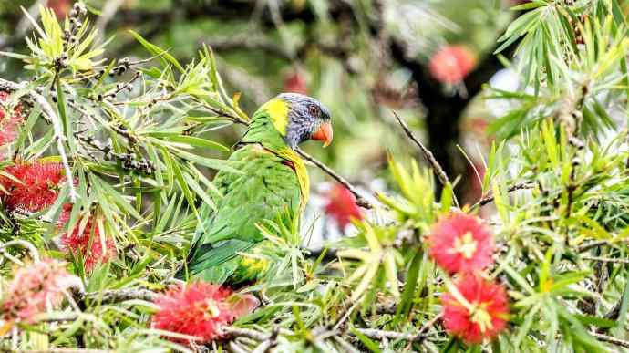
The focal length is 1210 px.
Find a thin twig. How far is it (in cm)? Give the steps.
Pixel: (427, 157)
Opposite edges: (394, 110), (458, 207)
Apparent size = sqrt((458 - 394)**2 + (207 - 110)**2) = 116 px
True size ~ 11.1 cm
Depth = focal length * true size / apparent size = 1210 * 11.1 / 116 = 115.8 cm
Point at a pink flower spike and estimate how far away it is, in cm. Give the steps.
Pixel: (194, 311)
Opposite edges: (153, 315), (238, 310)
Apparent size = sqrt((238 - 153)**2 + (315 - 310)**2) = 85 px
True size ~ 7.3 cm
Depth = focal length * true size / apparent size = 1210 * 7.3 / 85 = 103.9 cm
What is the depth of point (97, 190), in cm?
119.0
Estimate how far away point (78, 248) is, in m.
1.208
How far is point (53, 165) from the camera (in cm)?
124.1
